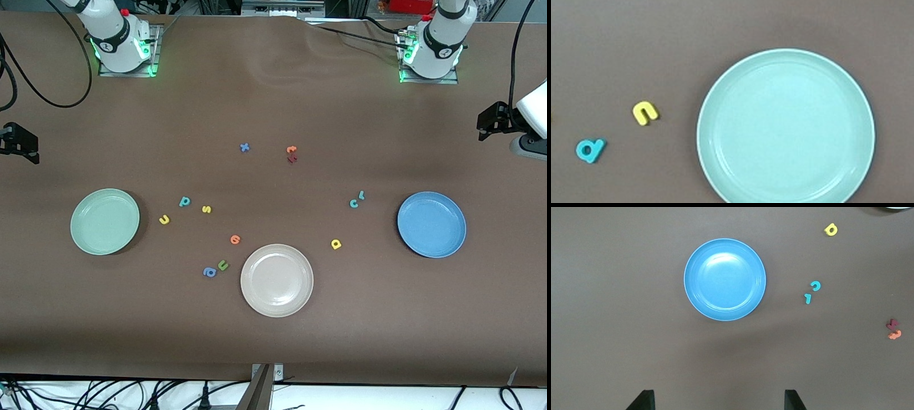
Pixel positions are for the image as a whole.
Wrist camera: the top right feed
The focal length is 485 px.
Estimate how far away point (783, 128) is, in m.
0.559
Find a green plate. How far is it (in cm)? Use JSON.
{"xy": [787, 136], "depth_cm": 56.0}
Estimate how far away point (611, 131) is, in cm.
56.1
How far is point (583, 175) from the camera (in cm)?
56.8
